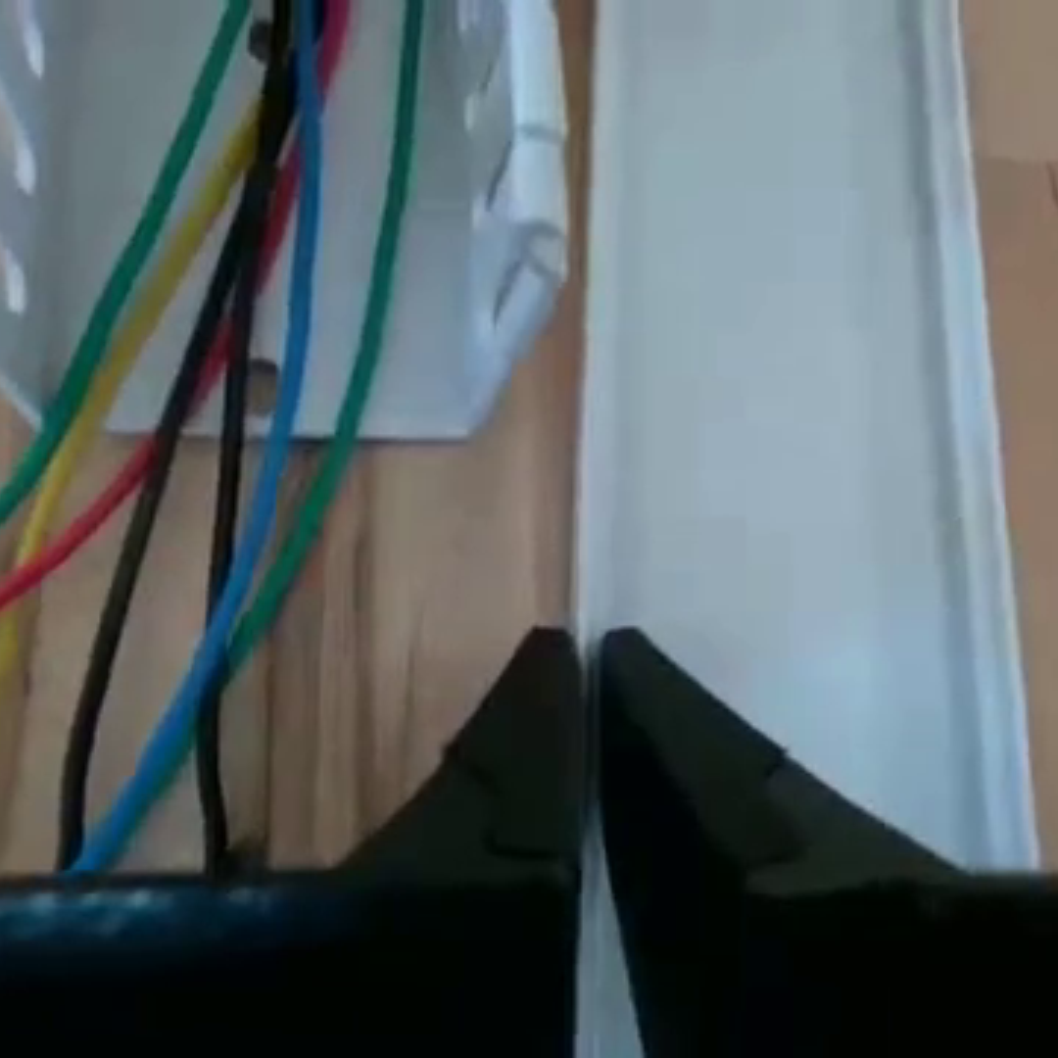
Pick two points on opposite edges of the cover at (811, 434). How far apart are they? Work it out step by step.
Actual size ~ 5.2 cm
Edge pixels: (579, 451), (998, 421)
Size in the image = sqrt((998 - 579)**2 + (451 - 421)**2) = 420 px
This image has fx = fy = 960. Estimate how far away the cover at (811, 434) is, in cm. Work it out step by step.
Distance = focal length * actual size / size in the image = 960 * 5.2 / 420 = 11.9 cm
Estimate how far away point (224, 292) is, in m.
0.114
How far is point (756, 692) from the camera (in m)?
0.108
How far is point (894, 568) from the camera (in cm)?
11.2
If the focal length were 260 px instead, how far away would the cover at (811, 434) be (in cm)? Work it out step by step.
Distance = focal length * actual size / size in the image = 260 * 5.2 / 420 = 3.2 cm
